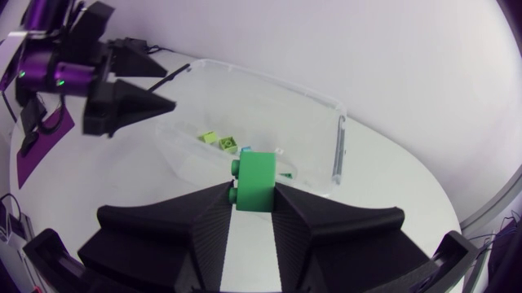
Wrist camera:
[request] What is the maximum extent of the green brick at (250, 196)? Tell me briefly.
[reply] 3.2 cm end to end.
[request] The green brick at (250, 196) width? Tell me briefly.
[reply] 2.0 cm
